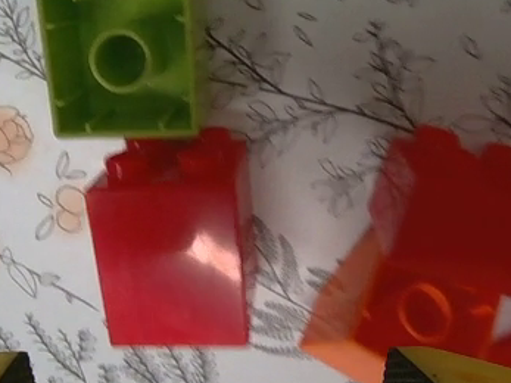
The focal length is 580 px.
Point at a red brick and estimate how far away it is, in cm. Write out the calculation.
Position in the image: (174, 237)
Opposite edges: (166, 144), (168, 345)
Size in the image = sqrt((168 - 166)^2 + (345 - 144)^2) = 201 px
True size ≈ 4.4 cm
Depth = focal length * true size / size in the image = 580 * 4.4 / 201 = 12.7 cm
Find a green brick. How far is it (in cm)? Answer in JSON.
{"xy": [122, 58], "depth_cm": 12.5}
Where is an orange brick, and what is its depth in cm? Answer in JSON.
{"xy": [405, 311], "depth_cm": 12.7}
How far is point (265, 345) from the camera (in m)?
0.160
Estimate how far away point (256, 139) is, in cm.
14.2
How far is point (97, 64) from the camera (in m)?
0.119
